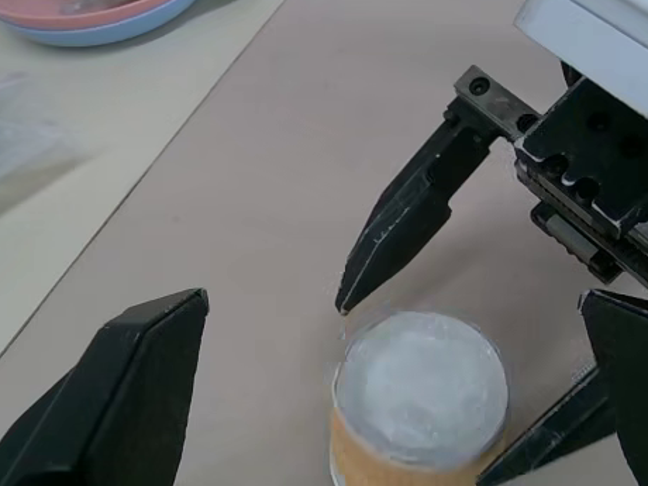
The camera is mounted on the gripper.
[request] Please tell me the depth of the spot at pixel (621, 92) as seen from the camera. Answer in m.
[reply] 0.095 m
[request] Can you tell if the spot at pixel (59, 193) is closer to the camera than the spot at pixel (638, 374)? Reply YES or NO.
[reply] NO
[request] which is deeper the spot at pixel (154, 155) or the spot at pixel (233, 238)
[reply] The spot at pixel (154, 155)
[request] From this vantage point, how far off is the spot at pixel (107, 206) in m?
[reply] 0.344 m
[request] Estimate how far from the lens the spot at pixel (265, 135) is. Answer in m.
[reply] 0.368 m
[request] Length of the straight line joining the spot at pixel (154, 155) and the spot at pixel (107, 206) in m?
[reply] 0.047 m
